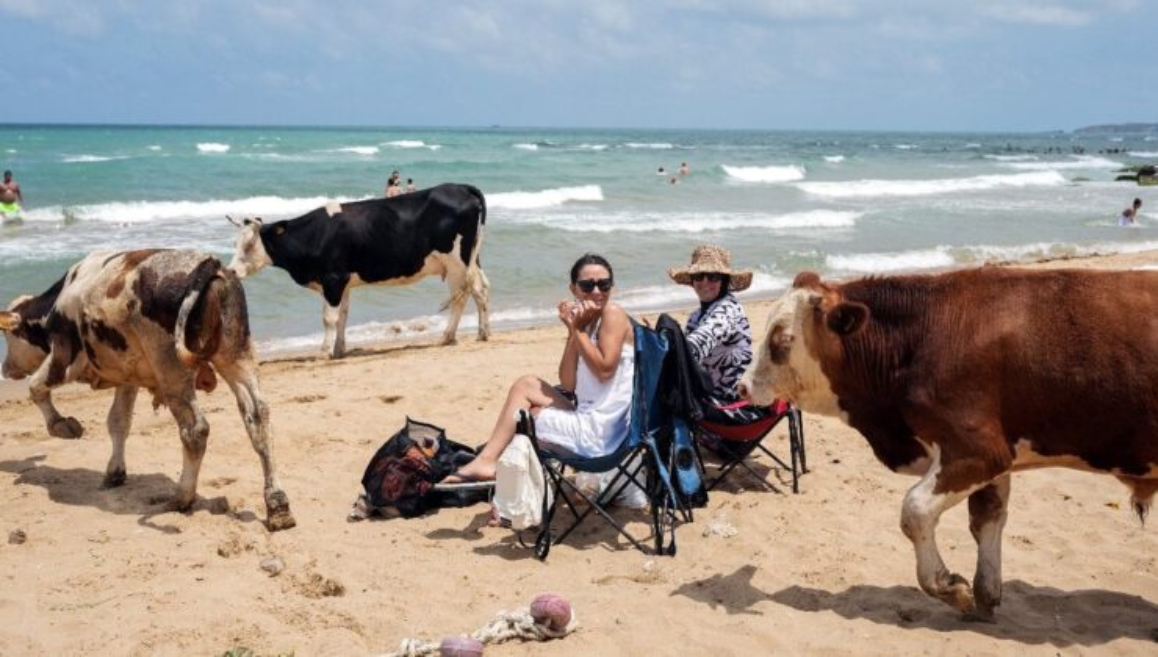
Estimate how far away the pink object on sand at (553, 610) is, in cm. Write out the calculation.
Edge pixels: (529, 613), (572, 613)
Actual span ≈ 19.0 cm
Apparent span = 572 − 529 = 43 px
Focal length ≈ 1050 px
Depth = focal length × actual span / apparent span = 1050 × 19.0 / 43 = 464.0 cm
